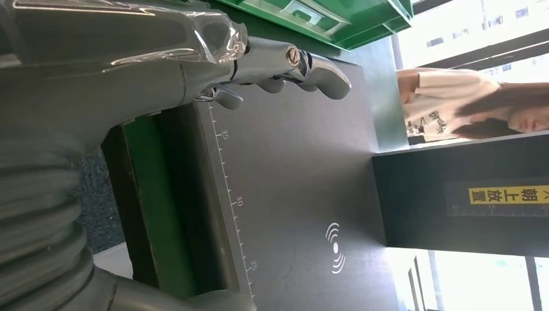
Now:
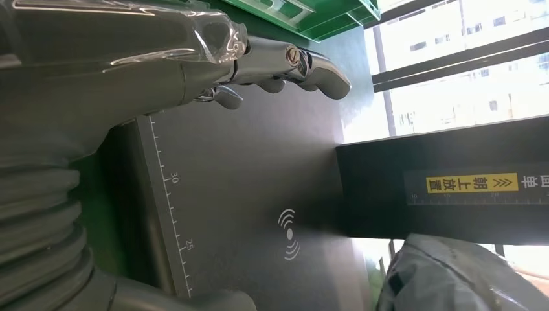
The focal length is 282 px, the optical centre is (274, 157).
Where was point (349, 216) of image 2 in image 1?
[386, 226]
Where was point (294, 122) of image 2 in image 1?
[335, 135]
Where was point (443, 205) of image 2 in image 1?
[487, 216]
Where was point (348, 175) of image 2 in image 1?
[385, 185]
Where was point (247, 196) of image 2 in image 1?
[299, 213]
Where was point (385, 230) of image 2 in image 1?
[426, 241]
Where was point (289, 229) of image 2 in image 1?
[335, 243]
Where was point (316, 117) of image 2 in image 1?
[353, 128]
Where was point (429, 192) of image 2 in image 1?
[472, 203]
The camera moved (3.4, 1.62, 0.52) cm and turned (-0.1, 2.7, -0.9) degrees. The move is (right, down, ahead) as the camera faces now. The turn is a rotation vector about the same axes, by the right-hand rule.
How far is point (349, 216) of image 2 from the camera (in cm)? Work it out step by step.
Same point in image 1: (386, 226)
Lens distortion: small
With the camera's turn undone = (386, 226) rotated by (0.1, -2.7, 0.9) degrees = (370, 226)
Parallax in x = 370 - 349 = 21 px
Pixels from centre = 370 - 274 = 96 px
Depth = (focal length * move right - pixels from centre * move ahead) / parallax = (282 * 3.4 - 96 * 0.52) / 21 = (958.8 - 49.92) / 21 = 908.88 / 21 = 43.3 cm
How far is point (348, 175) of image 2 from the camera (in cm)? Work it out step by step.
Same point in image 1: (385, 185)
Lens distortion: small
With the camera's turn undone = (385, 185) rotated by (0.1, -2.7, 0.9) degrees = (369, 186)
Parallax in x = 369 - 348 = 21 px
Pixels from centre = 369 - 274 = 95 px
Depth = (focal length * move right - pixels from centre * move ahead) / parallax = (282 * 3.4 - 95 * 0.52) / 21 = (958.8 - 49.4) / 21 = 909.4 / 21 = 43.3 cm
